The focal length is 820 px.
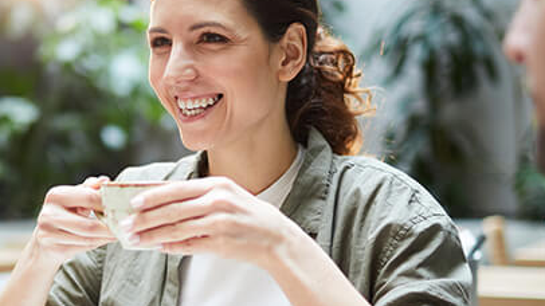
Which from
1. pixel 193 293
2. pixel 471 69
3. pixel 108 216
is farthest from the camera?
pixel 471 69

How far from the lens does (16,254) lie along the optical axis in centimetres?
391

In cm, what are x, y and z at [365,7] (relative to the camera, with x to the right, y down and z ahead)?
(72, -114, 668)

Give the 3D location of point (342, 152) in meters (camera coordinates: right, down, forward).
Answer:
(0.15, 0.00, 1.80)

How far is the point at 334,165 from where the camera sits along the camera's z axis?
1632 mm

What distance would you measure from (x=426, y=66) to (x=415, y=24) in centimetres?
75

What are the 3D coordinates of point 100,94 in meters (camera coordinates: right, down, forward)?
(-1.40, -0.48, 6.63)

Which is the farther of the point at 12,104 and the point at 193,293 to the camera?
the point at 12,104

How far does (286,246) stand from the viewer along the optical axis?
3.73ft

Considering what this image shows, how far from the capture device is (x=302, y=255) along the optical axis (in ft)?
3.78

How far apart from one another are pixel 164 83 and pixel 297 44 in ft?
0.96

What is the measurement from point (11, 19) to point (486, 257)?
3939 mm

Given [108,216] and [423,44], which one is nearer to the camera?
[108,216]

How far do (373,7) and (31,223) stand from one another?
3220 millimetres

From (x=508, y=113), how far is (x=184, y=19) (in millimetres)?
4965

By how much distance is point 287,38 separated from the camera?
1696 mm

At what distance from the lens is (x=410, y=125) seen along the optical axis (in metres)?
6.01

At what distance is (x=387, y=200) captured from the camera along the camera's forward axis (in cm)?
147

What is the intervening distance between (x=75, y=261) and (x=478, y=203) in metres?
4.97

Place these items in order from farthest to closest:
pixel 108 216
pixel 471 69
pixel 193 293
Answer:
1. pixel 471 69
2. pixel 193 293
3. pixel 108 216

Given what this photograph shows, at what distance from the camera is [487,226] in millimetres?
4337

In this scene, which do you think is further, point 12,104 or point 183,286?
point 12,104

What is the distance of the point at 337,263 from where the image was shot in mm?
1490
